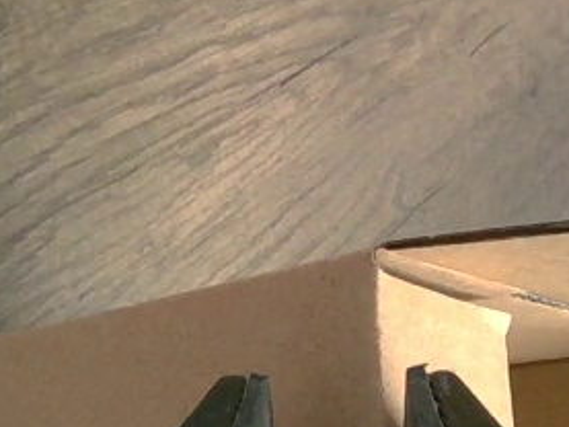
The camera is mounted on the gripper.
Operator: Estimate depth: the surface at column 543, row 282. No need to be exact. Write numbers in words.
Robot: Twelve centimetres.
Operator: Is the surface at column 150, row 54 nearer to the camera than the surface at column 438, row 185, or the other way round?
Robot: The surface at column 150, row 54.
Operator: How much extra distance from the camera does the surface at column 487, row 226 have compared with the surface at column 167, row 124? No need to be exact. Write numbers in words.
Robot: Eighteen centimetres.
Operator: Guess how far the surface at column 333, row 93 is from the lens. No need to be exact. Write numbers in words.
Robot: Forty-two centimetres.
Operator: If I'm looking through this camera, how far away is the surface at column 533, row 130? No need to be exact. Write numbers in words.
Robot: Fifty-eight centimetres.
